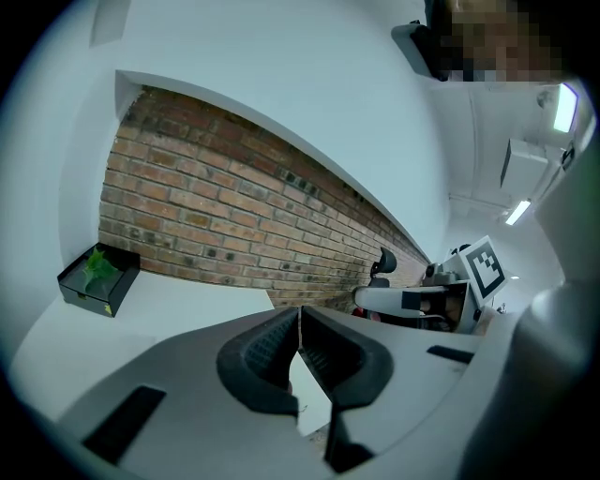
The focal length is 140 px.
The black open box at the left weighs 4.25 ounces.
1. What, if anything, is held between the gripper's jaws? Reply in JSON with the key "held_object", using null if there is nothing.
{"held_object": null}
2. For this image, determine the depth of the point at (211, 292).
54.9 cm
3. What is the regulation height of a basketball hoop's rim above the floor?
10 feet (about 3.05 metres)
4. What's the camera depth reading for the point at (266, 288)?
77.2 cm
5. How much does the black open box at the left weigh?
4.25 ounces
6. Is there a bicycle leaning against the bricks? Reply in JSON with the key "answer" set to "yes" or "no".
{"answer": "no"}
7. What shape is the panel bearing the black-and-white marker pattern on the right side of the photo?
The panel is roughly square.
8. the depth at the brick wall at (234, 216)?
58.2 cm
